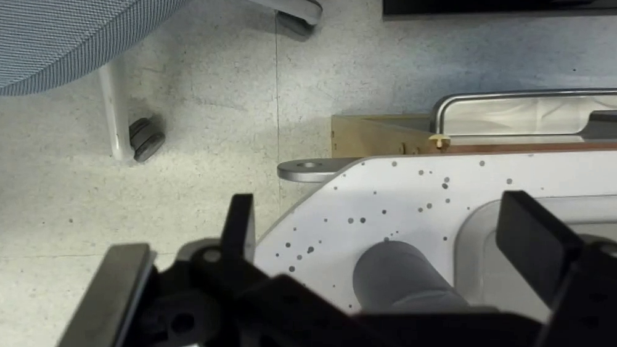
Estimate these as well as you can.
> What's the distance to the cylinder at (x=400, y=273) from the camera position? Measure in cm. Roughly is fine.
Depth: 20 cm.
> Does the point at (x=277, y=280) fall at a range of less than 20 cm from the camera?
yes
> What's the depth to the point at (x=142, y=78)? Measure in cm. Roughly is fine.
I'd estimate 77 cm.
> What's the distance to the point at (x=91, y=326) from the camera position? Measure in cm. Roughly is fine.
Approximately 9 cm.
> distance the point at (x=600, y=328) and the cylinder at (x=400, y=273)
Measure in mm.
Around 118 mm.
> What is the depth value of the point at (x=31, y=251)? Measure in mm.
It's about 806 mm away.
